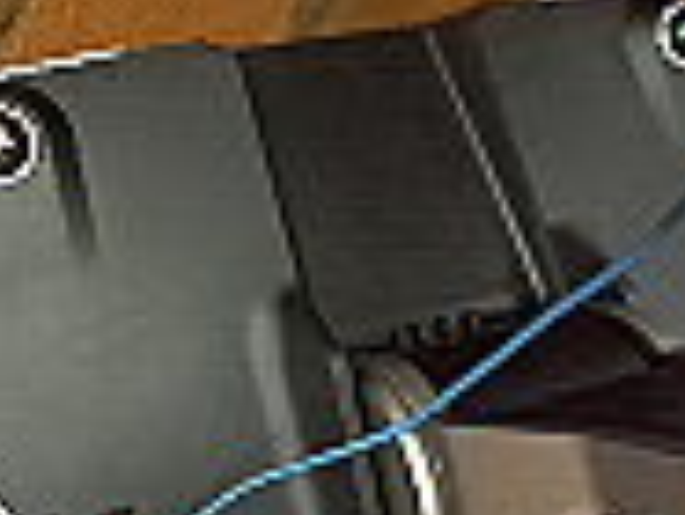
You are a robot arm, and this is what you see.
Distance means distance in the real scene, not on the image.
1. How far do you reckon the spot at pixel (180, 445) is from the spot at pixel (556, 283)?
29.3 centimetres
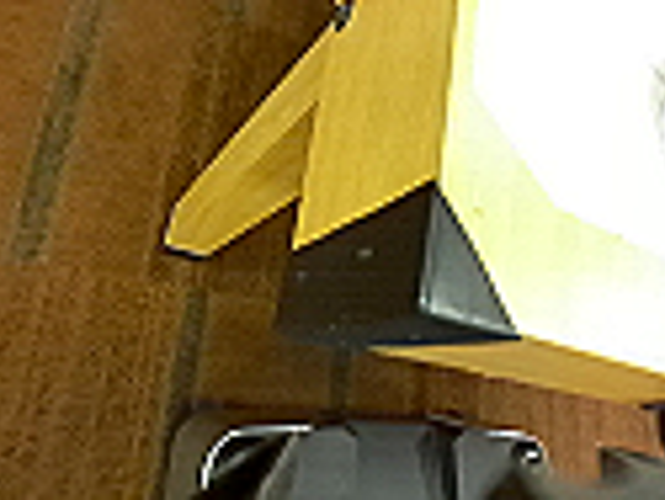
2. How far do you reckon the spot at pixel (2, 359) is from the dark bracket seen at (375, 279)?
79.8 centimetres
